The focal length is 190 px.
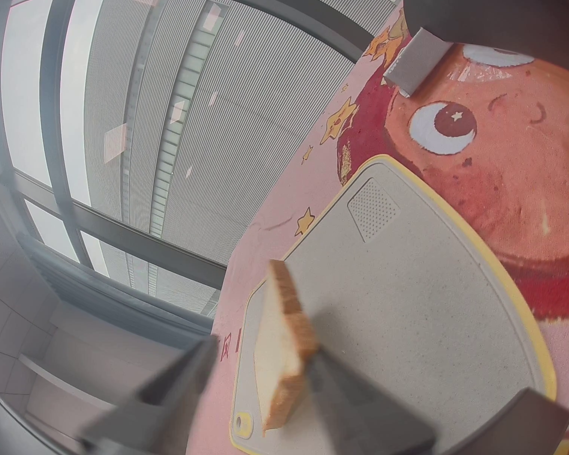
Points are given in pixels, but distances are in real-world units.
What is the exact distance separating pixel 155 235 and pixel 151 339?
2250 mm

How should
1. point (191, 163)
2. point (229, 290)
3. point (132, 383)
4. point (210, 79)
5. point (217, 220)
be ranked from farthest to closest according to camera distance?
point (132, 383) > point (217, 220) > point (191, 163) > point (210, 79) > point (229, 290)

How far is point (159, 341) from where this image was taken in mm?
2291

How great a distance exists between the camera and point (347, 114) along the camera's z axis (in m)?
0.247

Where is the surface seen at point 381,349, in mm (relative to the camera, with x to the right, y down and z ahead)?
(49, 58, 80)

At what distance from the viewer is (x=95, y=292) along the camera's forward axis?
1262 millimetres

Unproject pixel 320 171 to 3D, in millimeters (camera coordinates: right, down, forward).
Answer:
(48, -73, 252)

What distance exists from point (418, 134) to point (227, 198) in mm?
976

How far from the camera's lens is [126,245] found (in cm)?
106.1

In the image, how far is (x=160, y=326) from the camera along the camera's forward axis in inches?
59.74

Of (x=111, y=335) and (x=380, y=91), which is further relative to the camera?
(x=111, y=335)

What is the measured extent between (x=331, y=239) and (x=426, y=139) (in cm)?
10.3

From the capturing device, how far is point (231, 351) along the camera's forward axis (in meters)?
0.257

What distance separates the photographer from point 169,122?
72.2 centimetres

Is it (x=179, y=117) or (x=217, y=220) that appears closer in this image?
(x=179, y=117)

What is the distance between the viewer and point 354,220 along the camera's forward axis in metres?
0.146

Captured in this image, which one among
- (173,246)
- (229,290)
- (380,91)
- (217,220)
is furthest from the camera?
(173,246)

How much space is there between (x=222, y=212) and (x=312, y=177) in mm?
889

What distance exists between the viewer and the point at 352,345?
9.5 cm

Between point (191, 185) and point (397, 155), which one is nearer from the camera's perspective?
point (397, 155)

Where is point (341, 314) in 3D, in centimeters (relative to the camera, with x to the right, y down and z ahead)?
(3.7, 5.4, 11.5)

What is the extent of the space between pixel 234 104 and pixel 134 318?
7.073 ft

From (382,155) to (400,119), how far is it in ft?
0.134
